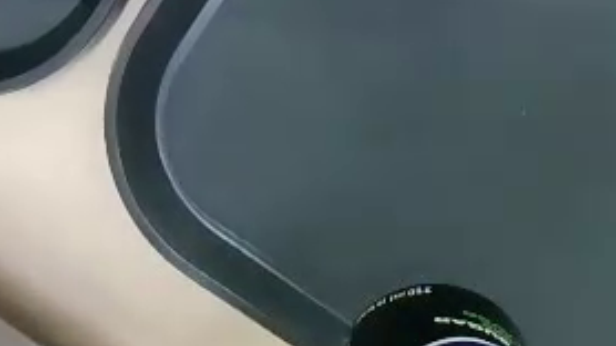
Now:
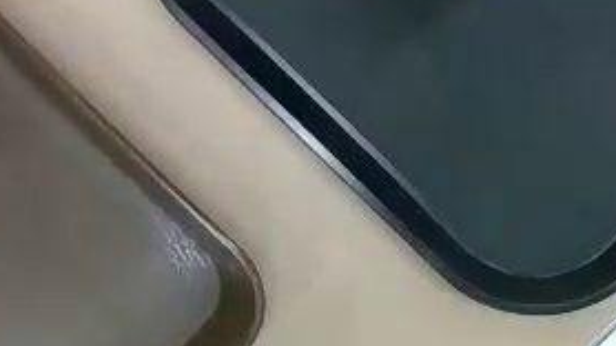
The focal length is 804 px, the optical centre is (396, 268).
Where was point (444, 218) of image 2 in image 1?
out of view
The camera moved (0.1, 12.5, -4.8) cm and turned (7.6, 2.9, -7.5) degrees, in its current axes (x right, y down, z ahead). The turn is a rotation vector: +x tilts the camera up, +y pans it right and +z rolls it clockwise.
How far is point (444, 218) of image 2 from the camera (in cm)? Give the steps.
In image 1: out of view, so can't triangulate
Depth by eye ≈ 33.7 cm
